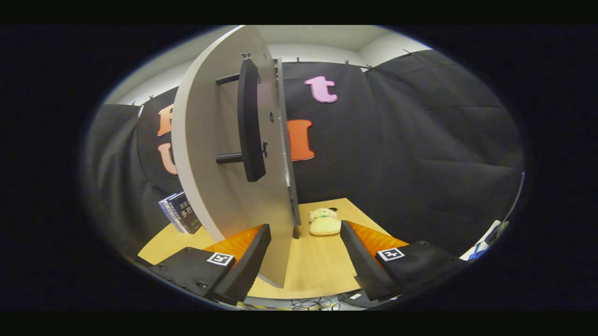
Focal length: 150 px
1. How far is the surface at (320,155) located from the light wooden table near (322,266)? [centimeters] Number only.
73.7
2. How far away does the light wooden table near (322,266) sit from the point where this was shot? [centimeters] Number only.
45.8
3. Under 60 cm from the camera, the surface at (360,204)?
No.
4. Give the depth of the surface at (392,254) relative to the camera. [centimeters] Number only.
7.3
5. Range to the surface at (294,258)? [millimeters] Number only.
506
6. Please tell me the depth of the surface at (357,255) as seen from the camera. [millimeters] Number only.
97
